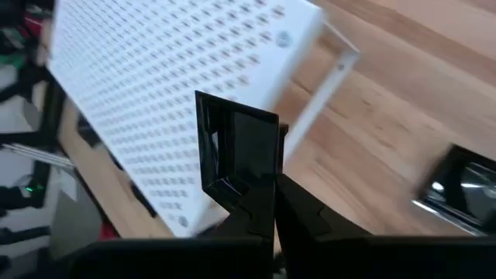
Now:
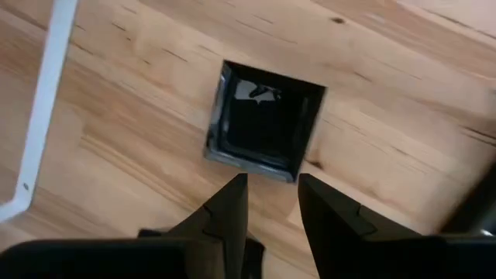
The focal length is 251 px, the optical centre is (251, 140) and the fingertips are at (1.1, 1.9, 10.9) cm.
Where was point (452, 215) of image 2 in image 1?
out of view
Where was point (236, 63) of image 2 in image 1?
[466, 149]
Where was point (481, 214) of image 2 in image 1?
out of view
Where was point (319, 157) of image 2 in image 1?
out of view
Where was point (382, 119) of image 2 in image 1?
out of view
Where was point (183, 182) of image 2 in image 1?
[379, 211]
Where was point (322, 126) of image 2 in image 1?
out of view
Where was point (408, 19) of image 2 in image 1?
out of view
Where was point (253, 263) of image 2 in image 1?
out of view
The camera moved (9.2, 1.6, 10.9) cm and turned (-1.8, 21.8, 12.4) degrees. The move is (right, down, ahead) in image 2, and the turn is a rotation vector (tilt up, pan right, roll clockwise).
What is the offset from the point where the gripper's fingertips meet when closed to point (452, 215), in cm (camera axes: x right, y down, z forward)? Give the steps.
Same point in image 1: out of view, so can't triangulate
Depth ≈ 15.9 cm
Right of the camera ≈ 12.9 cm
Down from the camera ≈ 4.8 cm
From the fingertips = (right, down, depth) − fingertips = (12.9, 4.8, 15.9) − (1.1, 1.9, 10.9) = (11.8, 2.9, 5.0) cm
Between the fingers? no
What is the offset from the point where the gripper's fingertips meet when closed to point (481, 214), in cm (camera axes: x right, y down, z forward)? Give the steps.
Same point in image 1: out of view, so can't triangulate
Depth ≈ 15.0 cm
Right of the camera ≈ 13.9 cm
Down from the camera ≈ 4.5 cm
From the fingertips = (right, down, depth) − fingertips = (13.9, 4.5, 15.0) − (1.1, 1.9, 10.9) = (12.8, 2.6, 4.1) cm
Between the fingers? no
